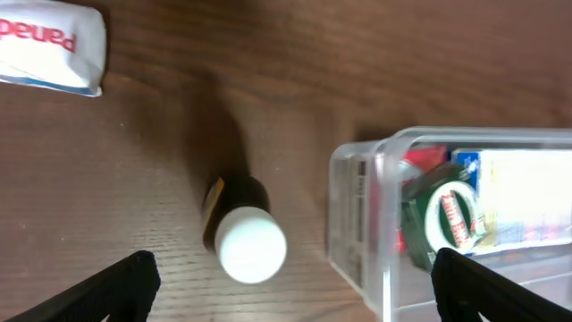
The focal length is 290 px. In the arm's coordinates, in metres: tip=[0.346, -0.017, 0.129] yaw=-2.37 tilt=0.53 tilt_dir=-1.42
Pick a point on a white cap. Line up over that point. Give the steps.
White cap: at (243, 237)
Where the gripper would land: (265, 240)
Gap right in the picture ~ -0.009 m
Gap up in the picture ~ 0.002 m
Picture right, in the arm's axes = (cos(yaw), sin(yaw)) = (cos(-2.37), sin(-2.37)) = (-0.717, -0.697)
Picture up, in the arm's axes = (-sin(yaw), cos(yaw)) = (0.697, -0.717)
Move = gap right * picture right + gap up * picture up = -0.009 * (-0.717, -0.697) + 0.002 * (0.697, -0.717) = (0.008, 0.005) m
Target = tip + move = (0.346, -0.017) + (0.008, 0.005) = (0.354, -0.012) m
Length of the move = sqrt(0.008**2 + 0.005**2) = 0.009 m
Already lined up (within 0.02 m)? 0.009 < 0.02, so yes
